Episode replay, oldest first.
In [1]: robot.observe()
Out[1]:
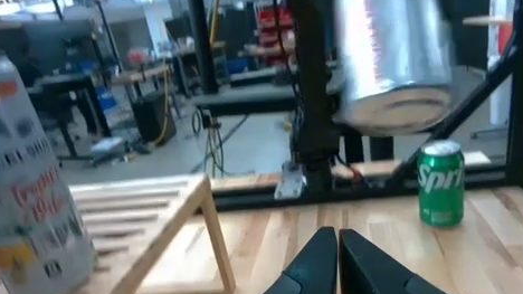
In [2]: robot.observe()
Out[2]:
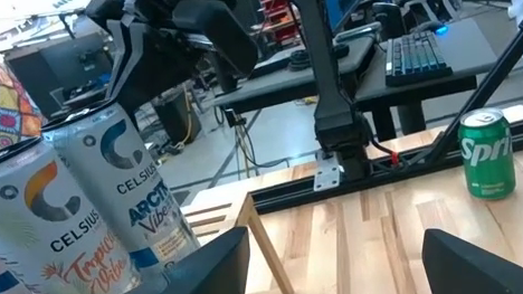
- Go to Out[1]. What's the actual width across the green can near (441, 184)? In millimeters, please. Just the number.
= 64
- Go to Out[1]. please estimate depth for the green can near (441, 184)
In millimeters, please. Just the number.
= 519
